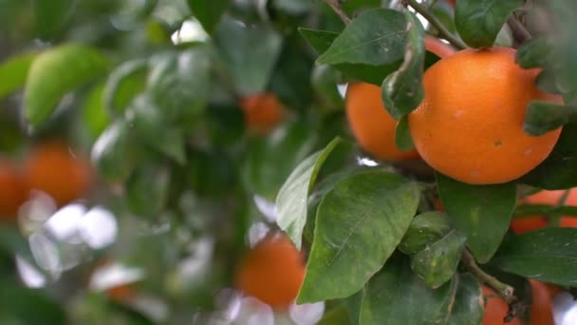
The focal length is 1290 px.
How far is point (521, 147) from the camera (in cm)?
65.6
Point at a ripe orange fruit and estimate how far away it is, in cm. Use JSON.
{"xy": [479, 117], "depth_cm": 65.1}
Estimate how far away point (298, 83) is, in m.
0.971
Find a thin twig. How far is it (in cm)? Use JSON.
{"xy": [492, 283], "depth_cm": 68.7}
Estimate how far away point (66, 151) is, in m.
1.420
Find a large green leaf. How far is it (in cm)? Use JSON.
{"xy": [357, 233], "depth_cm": 66.1}
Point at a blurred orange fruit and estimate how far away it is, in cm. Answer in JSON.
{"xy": [271, 272], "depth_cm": 111.5}
